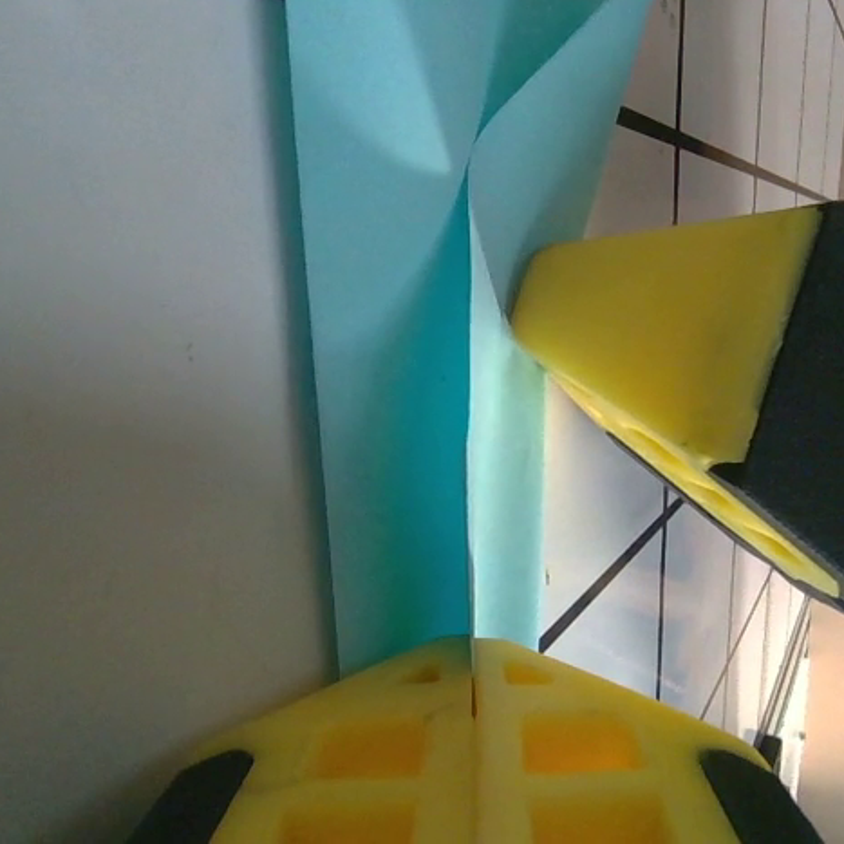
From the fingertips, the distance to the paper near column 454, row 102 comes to 7 cm.
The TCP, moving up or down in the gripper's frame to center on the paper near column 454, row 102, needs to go 7 cm up.
